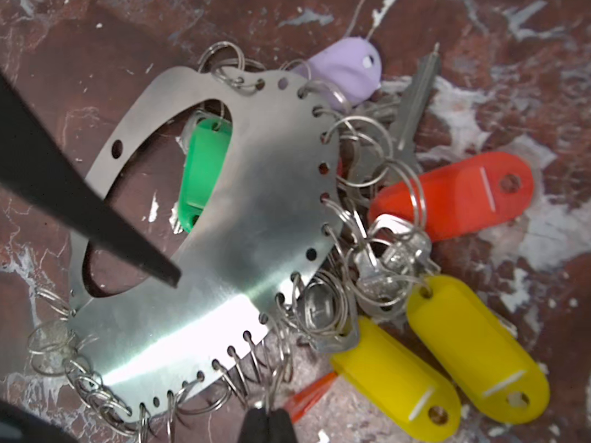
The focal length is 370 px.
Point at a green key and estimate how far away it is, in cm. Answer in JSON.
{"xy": [211, 137], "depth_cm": 15.8}
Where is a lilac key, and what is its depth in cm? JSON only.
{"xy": [347, 64], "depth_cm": 13.7}
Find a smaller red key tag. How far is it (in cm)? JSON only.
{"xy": [479, 190], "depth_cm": 11.5}
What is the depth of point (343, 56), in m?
0.138
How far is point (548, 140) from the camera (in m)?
0.114
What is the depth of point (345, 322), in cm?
13.1
